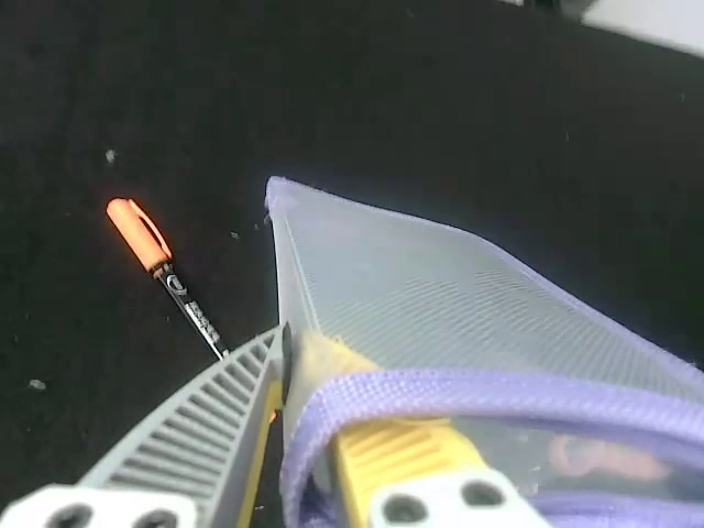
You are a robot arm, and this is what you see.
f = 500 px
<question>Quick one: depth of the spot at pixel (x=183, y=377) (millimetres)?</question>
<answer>258</answer>
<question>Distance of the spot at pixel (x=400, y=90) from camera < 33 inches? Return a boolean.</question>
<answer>true</answer>
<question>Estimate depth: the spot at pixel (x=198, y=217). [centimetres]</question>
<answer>28.3</answer>
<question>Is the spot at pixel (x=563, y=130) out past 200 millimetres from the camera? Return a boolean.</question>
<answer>true</answer>
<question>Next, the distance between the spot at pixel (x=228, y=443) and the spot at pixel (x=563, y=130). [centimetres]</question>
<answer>34.3</answer>
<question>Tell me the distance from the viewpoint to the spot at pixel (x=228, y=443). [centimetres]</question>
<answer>9.1</answer>
